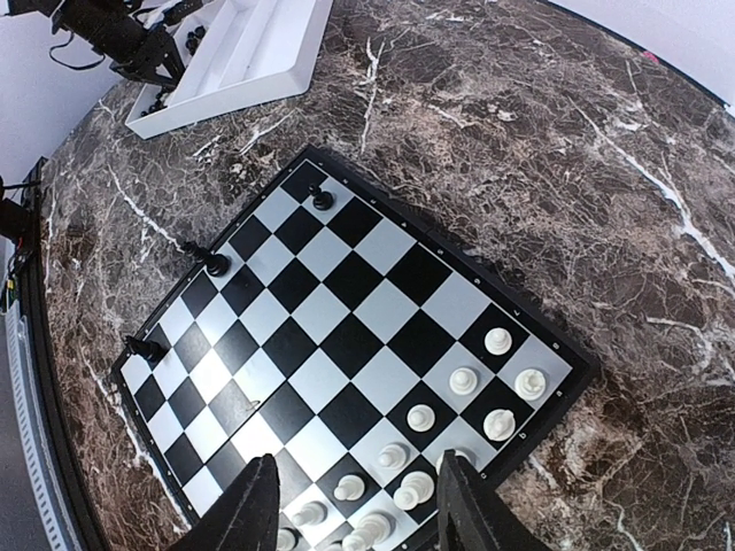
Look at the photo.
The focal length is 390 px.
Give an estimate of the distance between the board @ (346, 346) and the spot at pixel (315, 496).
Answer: 10.0 centimetres.
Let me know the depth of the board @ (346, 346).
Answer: 25.1 centimetres.
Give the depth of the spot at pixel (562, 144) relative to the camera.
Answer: 26.7 centimetres.
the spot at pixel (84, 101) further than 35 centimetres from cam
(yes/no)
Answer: Yes.
